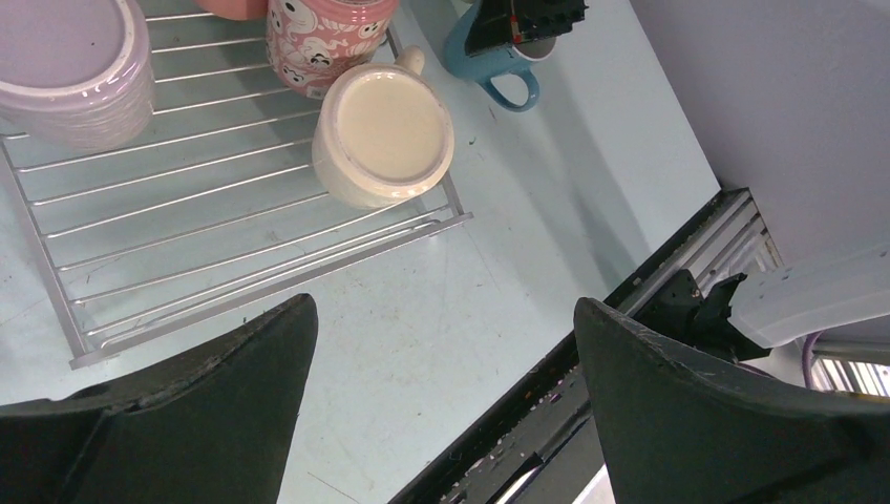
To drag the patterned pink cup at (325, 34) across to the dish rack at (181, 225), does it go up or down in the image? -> down
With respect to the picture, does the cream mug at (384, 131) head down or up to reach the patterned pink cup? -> up
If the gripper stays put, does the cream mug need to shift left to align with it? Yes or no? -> no
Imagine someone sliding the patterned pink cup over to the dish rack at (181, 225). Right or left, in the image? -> left
